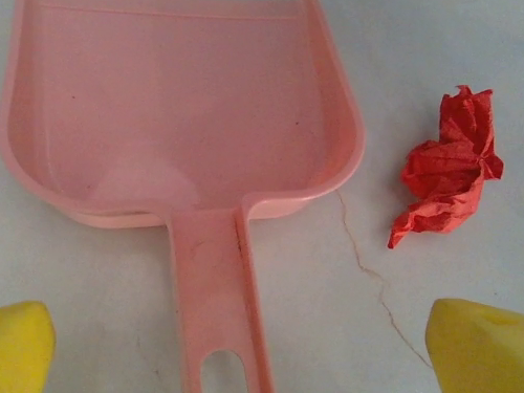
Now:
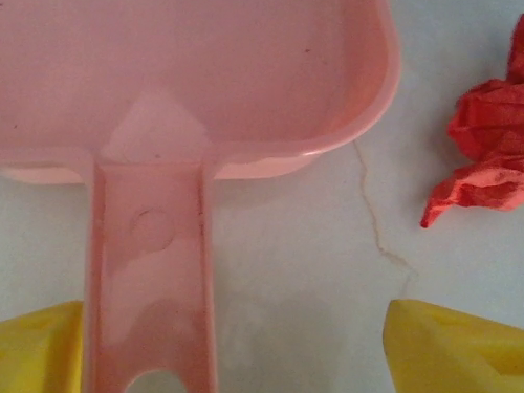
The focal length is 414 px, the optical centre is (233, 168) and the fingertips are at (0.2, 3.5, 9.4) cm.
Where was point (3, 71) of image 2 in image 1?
[80, 144]
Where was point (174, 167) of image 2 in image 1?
[217, 211]
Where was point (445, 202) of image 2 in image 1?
[404, 229]
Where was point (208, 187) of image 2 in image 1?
[245, 222]
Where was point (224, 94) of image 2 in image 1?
[242, 158]
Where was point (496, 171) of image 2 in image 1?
[435, 205]
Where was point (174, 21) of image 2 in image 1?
[201, 105]
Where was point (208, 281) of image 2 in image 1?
[252, 287]
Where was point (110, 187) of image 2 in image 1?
[177, 226]
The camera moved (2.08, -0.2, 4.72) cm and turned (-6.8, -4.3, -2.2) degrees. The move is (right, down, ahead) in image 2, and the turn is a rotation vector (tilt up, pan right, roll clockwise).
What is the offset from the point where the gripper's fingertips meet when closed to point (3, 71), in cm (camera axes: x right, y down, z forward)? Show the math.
In image 1: (80, 144)
Lens distortion: small
Corrected for the turn = (80, 144) rotated by (6.8, 4.3, 2.2) degrees = (114, 90)
Shift in x = 114 - 3 = 111 px
Pixels from centre = 114 - 233 = -119 px
Depth = (focal length * move right - pixels from centre * move ahead) / shift = (414 * 2.08 - (-119) * 4.72) / 111 = (861.12 - (-561.68)) / 111 = 1422.8 / 111 = 12.8 cm
Right of the camera = (x - centre x) * depth / focal length = (3 - 233) * 12.8 / 414 = -7.1 cm
Down from the camera = (y - centre y) * depth / focal length = (71 - 168) * 12.8 / 414 = -3.0 cm
Offset = (right, down, depth) - fingertips = (-7.1, -3.0, 12.8) - (0.2, 3.5, 9.4) = (-7.3, -6.5, 3.4) cm
Between the fingers? no
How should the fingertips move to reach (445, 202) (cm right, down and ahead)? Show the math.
In image 1: (404, 229)
Lens distortion: small
Corrected for the turn = (404, 229) rotated by (6.8, 4.3, 2.2) degrees = (438, 188)
Shift in y = 188 - 202 = -14 px
Pixels from centre = 188 - 168 = 20 px
Depth = (focal length * move down - pixels from centre * move ahead) / shift = (414 * (-0.2) - 20 * 4.72) / (-14) = (-82.8 - 94.4) / (-14) = -177.2 / (-14) = 12.7 cm
Right of the camera = (x - centre x) * depth / focal length = (445 - 233) * 12.7 / 414 = 6.5 cm
Down from the camera = (y - centre y) * depth / focal length = (202 - 168) * 12.7 / 414 = 1.0 cm
Offset = (right, down, depth) - fingertips = (6.5, 1.0, 12.7) - (0.2, 3.5, 9.4) = (6.3, -2.5, 3.3) cm
Between the fingers? no
